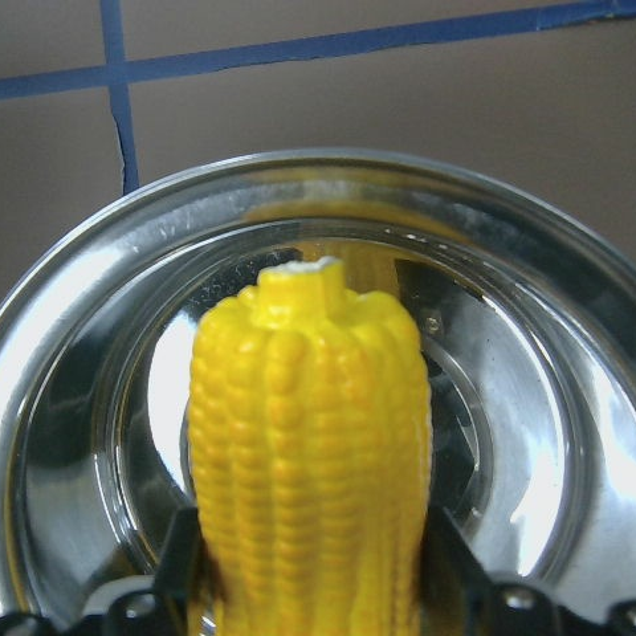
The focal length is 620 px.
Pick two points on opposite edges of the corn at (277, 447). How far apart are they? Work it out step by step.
True size: about 5.4 cm
Endpoints: (190, 447), (429, 447)
Size in the image = 429 - 190 = 239 px
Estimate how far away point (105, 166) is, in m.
0.303
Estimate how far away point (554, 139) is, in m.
0.268
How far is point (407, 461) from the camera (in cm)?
13.3
